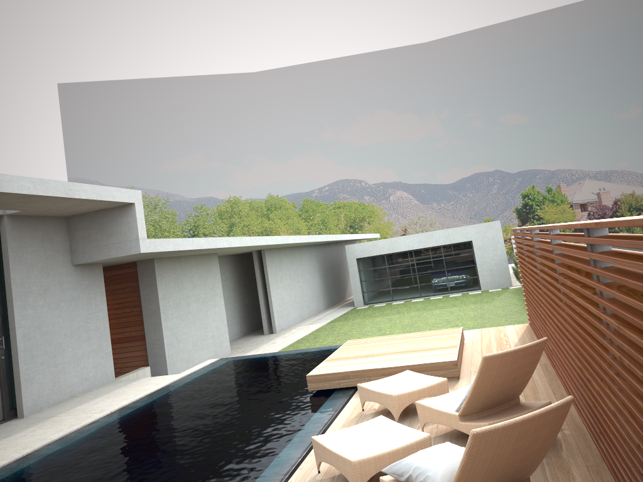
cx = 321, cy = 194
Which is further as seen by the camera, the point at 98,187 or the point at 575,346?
the point at 98,187

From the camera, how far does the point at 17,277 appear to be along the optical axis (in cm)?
916

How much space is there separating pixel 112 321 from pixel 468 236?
50.1ft

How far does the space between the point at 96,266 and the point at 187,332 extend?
143 inches

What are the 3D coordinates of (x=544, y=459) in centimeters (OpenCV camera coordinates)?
(170, 202, 422)

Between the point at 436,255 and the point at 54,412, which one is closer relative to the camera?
the point at 54,412

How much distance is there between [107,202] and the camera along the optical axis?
957cm

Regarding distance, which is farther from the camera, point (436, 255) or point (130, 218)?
point (436, 255)

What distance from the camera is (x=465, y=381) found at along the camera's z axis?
682 centimetres

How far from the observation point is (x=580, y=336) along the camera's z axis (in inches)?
165

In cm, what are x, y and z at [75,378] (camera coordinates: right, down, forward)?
(-442, 331, 999)

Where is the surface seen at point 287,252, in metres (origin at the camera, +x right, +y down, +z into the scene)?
(-1.34, 2.32, 22.10)

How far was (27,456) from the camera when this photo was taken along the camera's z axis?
21.6 ft

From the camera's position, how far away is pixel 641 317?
2394mm

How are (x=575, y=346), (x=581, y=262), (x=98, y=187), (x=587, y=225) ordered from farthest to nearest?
(x=98, y=187), (x=575, y=346), (x=581, y=262), (x=587, y=225)

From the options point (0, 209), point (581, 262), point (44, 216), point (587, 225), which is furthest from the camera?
point (44, 216)

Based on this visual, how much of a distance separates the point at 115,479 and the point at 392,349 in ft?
14.2

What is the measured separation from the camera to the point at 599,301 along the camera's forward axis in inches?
121

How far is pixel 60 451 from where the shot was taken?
21.5 ft

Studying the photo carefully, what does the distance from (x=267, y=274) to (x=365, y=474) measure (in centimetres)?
1582

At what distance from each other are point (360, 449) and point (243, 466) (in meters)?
1.43

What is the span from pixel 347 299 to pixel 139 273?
1782 centimetres

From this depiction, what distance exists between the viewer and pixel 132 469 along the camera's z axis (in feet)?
18.1
